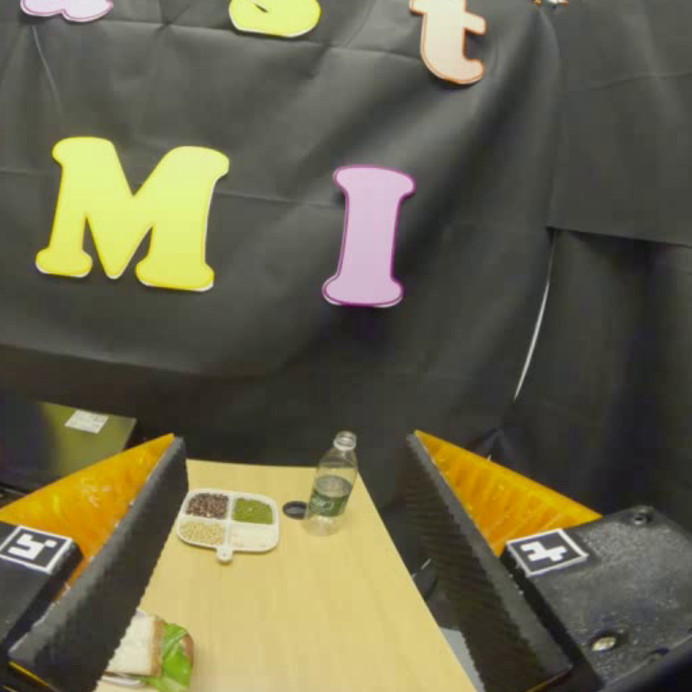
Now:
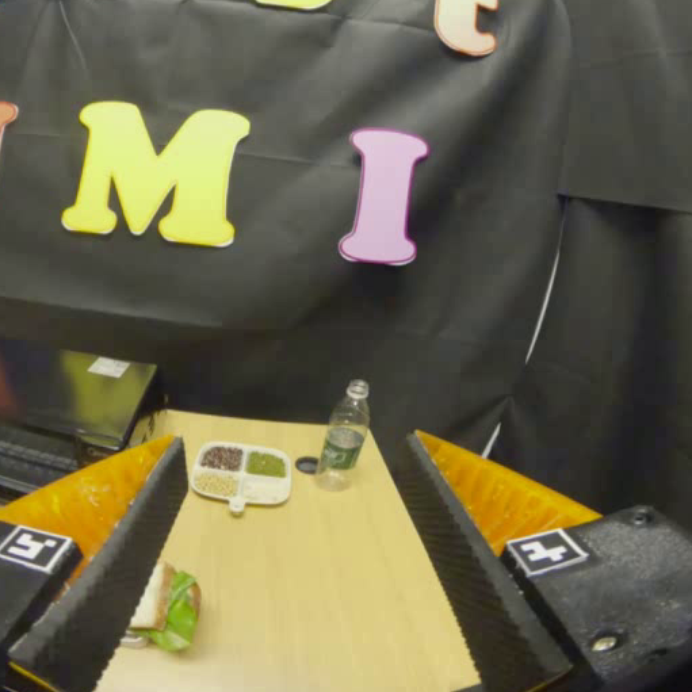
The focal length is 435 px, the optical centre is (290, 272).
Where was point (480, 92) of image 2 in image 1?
[467, 123]
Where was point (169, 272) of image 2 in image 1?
[148, 317]
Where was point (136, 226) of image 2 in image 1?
[112, 270]
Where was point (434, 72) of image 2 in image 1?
[420, 102]
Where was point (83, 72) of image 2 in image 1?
[56, 104]
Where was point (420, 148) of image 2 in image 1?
[406, 185]
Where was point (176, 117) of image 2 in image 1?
[153, 154]
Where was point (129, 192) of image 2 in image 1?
[104, 234]
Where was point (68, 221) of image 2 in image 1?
[42, 263]
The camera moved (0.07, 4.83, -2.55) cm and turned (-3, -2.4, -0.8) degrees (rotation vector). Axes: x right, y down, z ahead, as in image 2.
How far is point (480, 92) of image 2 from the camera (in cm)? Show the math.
Same point in image 1: (467, 123)
Lens distortion: too large to triangulate
Depth by eye ≈ 79.1 cm
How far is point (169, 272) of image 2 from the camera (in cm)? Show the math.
Same point in image 1: (148, 317)
Lens distortion: too large to triangulate
Depth by eye ≈ 81.5 cm
